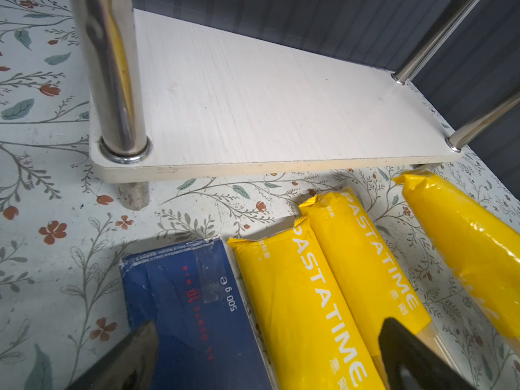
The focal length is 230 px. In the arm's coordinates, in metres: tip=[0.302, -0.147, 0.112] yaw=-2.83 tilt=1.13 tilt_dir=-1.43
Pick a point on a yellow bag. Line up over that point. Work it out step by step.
Yellow bag: pixel (325, 371)
Going straight down, the gripper lands at: (232, 349)
Error right in the picture ≈ 0.073 m
Error up in the picture ≈ -0.010 m
Picture right, in the arm's axes = (cos(yaw), sin(yaw)) = (cos(-2.83), sin(-2.83)) = (-0.952, -0.307)
Picture up, in the arm's axes = (-sin(yaw), cos(yaw)) = (0.307, -0.952)
Move = error right × picture right + error up × picture up = 0.073 × (-0.952, -0.307) + (-0.010) × (0.307, -0.952) = (-0.073, -0.013) m
New position = tip + move = (0.302, -0.147) + (-0.073, -0.013) = (0.229, -0.160) m
Length of the move = √((-0.073)² + (-0.013)²) = 0.074 m
Already lined up (within 0.02 m)? 0.074 ≥ 0.02, so no
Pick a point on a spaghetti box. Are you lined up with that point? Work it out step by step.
Spaghetti box: pixel (179, 282)
Going straight down, the gripper lands at: (232, 349)
Error right in the picture ≈ -0.039 m
Error up in the picture ≈ 0.035 m
Picture right, in the arm's axes = (cos(yaw), sin(yaw)) = (cos(-2.83), sin(-2.83)) = (-0.952, -0.307)
Picture up, in the arm's axes = (-sin(yaw), cos(yaw)) = (0.307, -0.952)
Move = error right × picture right + error up × picture up = -0.039 × (-0.952, -0.307) + 0.035 × (0.307, -0.952) = (0.048, -0.021) m
New position = tip + move = (0.302, -0.147) + (0.048, -0.021) = (0.350, -0.168) m
Length of the move = √(0.048² + (-0.021)²) = 0.052 m
Lined up (within 0.02 m)? 0.052 ≥ 0.02, so no
